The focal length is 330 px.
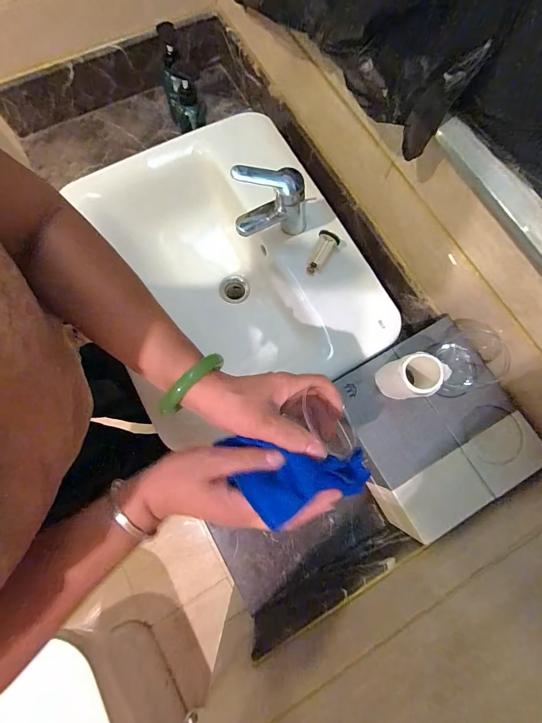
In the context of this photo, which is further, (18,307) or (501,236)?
(501,236)

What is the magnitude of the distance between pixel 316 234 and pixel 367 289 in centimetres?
13.0

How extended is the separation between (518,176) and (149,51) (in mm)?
798

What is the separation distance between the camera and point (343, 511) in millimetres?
573

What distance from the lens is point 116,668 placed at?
3.151ft

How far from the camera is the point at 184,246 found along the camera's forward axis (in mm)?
690

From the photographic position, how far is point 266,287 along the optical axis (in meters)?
0.68

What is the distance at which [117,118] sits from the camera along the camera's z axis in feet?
2.51

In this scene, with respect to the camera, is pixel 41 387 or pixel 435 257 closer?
pixel 41 387

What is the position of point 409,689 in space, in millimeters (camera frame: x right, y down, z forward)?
(116, 274, 278)

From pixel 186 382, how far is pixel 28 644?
0.23m

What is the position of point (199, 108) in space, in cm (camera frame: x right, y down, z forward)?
(-13.9, -49.7, 65.3)

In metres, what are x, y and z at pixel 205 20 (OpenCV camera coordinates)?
(-0.143, -0.746, 0.729)

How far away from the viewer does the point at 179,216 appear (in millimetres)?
675

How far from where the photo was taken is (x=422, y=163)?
1.417ft

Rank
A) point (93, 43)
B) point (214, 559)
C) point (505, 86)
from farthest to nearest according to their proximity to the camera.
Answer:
point (214, 559), point (93, 43), point (505, 86)

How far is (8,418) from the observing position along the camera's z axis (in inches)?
8.20

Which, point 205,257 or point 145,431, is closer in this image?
point 145,431

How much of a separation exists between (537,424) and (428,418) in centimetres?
15.3

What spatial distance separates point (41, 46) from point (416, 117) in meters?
0.77

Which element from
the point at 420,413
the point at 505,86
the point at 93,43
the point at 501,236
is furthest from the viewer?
the point at 93,43

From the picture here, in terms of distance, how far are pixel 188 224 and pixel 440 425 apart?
59.0 cm

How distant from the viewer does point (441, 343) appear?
0.50 metres
